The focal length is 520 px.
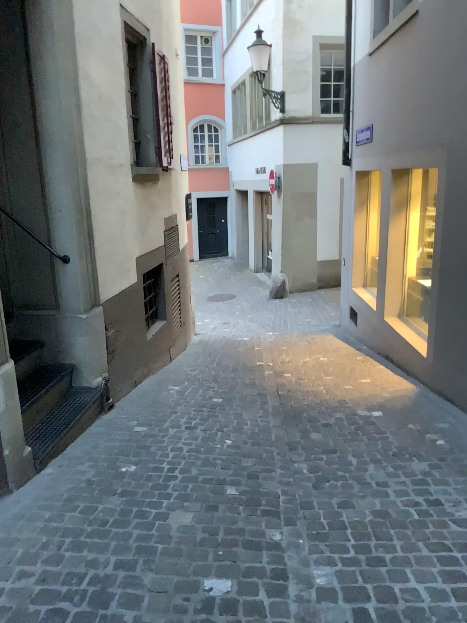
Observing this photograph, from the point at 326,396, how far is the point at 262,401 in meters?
0.59

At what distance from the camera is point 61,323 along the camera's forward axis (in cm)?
388

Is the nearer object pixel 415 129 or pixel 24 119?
pixel 24 119

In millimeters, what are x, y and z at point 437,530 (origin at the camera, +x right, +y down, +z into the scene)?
(952, 1046, 2396)

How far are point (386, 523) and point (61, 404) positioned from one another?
2294 millimetres

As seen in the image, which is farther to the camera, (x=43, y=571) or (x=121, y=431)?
(x=121, y=431)

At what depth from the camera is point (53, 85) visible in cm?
351

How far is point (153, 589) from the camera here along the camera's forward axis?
2.01m

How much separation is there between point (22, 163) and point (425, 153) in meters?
3.40

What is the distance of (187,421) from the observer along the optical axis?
3.97m

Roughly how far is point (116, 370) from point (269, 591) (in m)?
2.96

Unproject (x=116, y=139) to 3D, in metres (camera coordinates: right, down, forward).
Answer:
(-0.99, -1.42, 4.43)

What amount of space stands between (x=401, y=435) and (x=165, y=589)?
2.15m

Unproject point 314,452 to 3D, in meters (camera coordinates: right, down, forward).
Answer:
(0.53, 0.97, 3.39)

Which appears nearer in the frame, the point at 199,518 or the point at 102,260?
the point at 199,518

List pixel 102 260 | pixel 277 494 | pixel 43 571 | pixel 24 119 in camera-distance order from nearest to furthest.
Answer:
pixel 43 571, pixel 277 494, pixel 24 119, pixel 102 260

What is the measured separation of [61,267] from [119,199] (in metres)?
0.97

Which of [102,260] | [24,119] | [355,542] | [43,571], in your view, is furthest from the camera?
[102,260]

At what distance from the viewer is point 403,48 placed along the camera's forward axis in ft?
16.1

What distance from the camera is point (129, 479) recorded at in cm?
292

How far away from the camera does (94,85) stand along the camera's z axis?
3.94 meters

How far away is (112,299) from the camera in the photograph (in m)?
4.53

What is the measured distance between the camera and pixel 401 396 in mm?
4523
